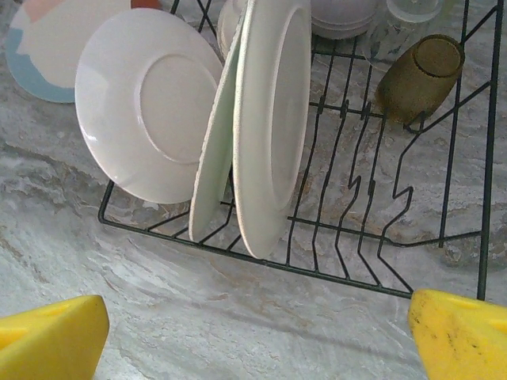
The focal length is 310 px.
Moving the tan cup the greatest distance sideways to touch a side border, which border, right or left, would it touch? Left.
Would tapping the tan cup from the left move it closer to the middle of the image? No.
